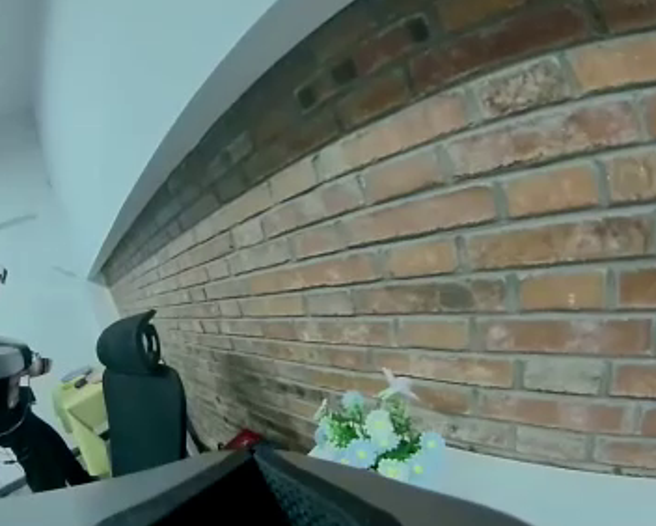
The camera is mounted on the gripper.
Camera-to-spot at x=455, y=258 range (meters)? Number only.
0.39
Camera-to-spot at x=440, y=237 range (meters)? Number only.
0.40
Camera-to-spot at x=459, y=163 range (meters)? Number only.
0.36
